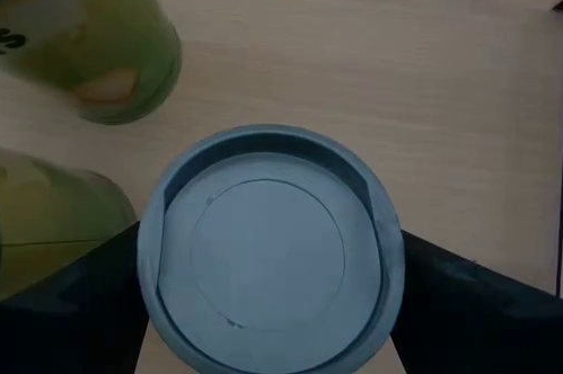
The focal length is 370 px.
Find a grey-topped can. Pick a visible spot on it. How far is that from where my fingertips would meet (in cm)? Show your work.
Where the fingertips would meet: pixel (267, 238), depth ≈ 11.0 cm
Grey-topped can: pixel (270, 260), depth ≈ 8.3 cm
Ahead = object depth - fingertip depth = 8.3 - 11.0 = -2.7 cm
Right of the fingertips ≈ -0.2 cm
Down from the fingertips ≈ 0.0 cm
Distance = √(ahead² + right² + down²) = √((-2.7)² + (-0.2)² + 0.0²) = 2.7 cm
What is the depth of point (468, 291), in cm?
6.4
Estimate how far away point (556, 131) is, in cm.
16.2
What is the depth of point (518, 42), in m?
0.168
